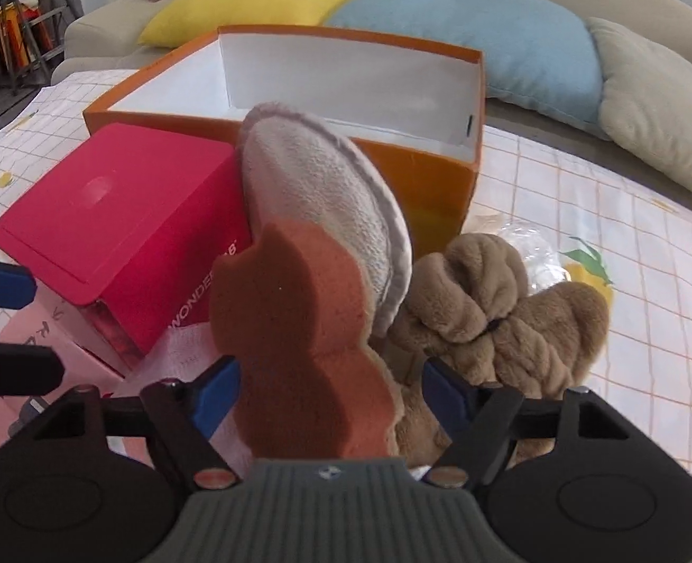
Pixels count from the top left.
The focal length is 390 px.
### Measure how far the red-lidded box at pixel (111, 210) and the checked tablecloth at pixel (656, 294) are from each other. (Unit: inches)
~16.5 in

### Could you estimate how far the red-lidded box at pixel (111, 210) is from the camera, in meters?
~0.165 m

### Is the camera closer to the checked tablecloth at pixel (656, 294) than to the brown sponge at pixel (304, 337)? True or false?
False

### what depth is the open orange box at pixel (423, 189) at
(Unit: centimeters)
~20.6 cm

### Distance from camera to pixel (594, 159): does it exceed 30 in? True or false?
False

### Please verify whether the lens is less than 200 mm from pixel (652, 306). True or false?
False

